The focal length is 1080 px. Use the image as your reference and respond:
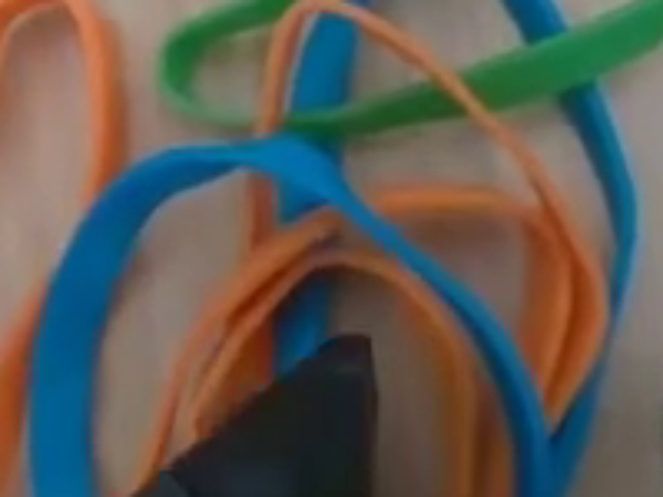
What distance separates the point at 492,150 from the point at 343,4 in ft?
0.08

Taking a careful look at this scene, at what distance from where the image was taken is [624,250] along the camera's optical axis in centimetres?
11.4

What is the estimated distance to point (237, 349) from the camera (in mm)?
119

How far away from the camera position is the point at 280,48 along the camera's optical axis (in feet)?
0.40

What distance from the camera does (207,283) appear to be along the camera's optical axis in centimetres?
12.5

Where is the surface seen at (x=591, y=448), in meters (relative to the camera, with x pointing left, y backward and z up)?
(-0.028, -0.114, -0.021)

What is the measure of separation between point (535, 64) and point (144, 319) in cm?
5.3

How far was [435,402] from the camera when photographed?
117 millimetres

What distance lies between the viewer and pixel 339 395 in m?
0.09

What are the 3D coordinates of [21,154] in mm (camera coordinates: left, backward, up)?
(37, -132, 11)

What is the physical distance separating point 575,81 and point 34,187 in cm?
6.5

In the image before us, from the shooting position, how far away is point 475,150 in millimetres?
119

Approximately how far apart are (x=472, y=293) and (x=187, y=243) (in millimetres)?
34

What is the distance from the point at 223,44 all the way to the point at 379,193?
2.7cm

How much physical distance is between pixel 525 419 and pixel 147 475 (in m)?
0.04

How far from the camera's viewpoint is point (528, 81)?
11.4 cm

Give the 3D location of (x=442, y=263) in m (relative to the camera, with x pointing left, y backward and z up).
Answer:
(-0.012, -0.117, -0.002)

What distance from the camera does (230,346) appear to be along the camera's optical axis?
11.9 centimetres
